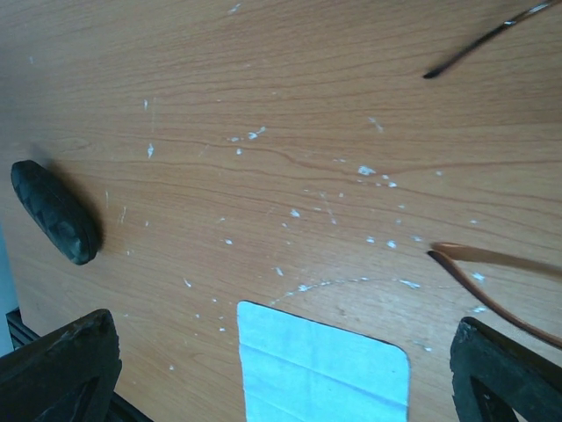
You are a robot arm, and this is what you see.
Prompt: Of the surface at (366, 251) and the surface at (15, 133), which sits deeper in the scene? Reply in plain English.
Response: The surface at (15, 133) is farther.

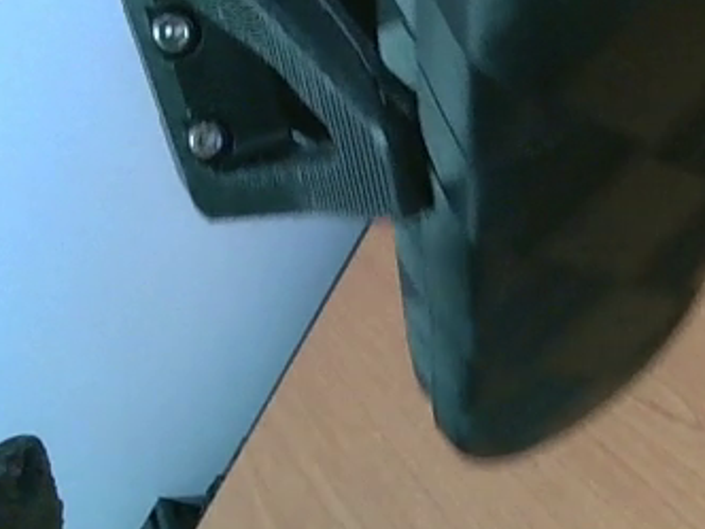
Prompt: Of the surface at (100, 487) and the surface at (319, 35), which sits deeper in the scene? Reply in plain English.
Response: The surface at (100, 487) is farther.

